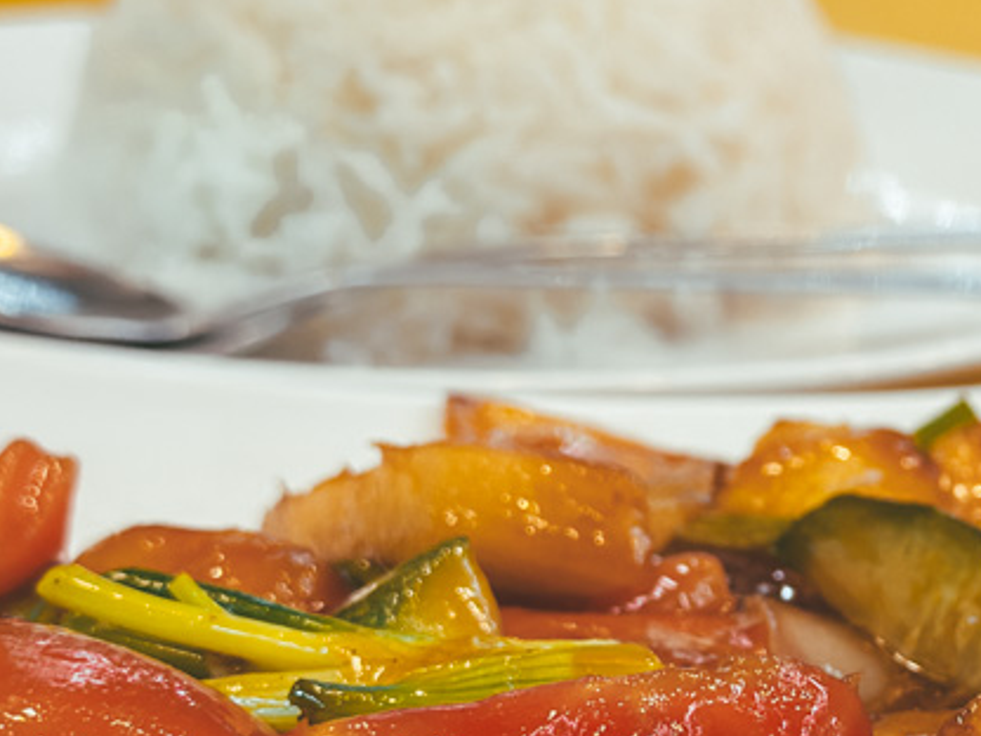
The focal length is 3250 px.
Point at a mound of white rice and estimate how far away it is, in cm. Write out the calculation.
Location: (446, 79)
Edges: (78, 107), (835, 64)
Apparent size = √((835 − 78)² + (107 − 64)²) = 758 px
Physical size ≈ 11.6 cm
Distance = focal length × physical size ÷ apparent size = 3250 × 11.6 ÷ 758 = 49.7 cm
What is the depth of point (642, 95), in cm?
49.4
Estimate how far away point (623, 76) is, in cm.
49.3
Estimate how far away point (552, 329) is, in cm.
46.8
